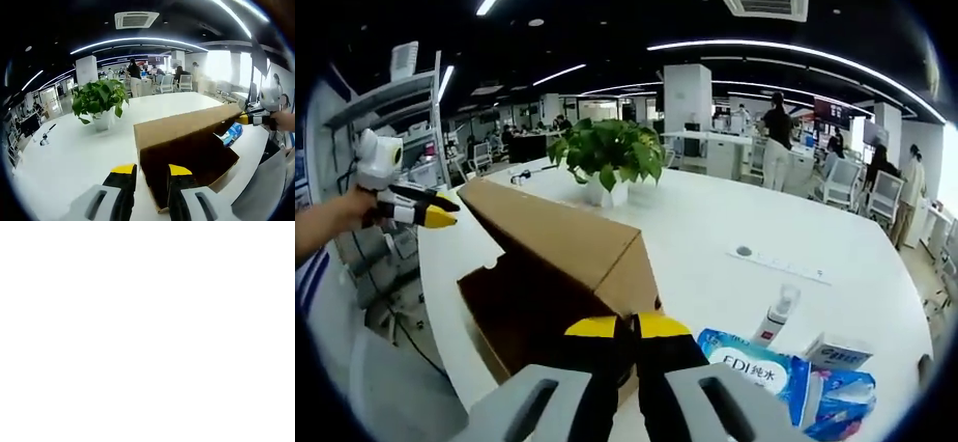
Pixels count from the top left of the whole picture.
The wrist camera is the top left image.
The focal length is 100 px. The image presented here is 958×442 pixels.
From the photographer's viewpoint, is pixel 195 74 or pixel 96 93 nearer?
pixel 96 93

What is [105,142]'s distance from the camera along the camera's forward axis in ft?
1.485

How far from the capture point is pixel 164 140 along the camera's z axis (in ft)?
0.400

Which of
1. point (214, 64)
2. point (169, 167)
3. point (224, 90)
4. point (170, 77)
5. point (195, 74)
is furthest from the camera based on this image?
point (214, 64)

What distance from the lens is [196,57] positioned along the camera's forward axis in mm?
4490

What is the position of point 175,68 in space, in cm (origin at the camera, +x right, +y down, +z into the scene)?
(93.1, -200.8, 334.9)

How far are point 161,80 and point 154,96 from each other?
5.803 ft

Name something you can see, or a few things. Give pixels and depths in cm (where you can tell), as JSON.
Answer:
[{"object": "potted plant", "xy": [100, 104], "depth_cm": 42.4}, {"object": "small stand", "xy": [44, 138]}, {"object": "brown cardboard shoe box", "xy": [193, 161], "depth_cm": 32.0}]

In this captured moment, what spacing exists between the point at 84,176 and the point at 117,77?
547.0cm

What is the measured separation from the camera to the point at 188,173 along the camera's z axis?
0.081m

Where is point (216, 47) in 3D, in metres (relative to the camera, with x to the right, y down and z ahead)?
(3.230, -3.644, 3.069)

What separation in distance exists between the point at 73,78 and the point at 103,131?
226.60 inches

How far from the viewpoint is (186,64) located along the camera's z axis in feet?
17.424

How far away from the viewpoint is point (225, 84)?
10.311 feet

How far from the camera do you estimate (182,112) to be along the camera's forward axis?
70.1cm

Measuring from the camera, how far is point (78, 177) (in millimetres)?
251

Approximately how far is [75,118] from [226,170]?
3.719 feet

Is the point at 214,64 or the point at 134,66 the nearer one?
the point at 134,66
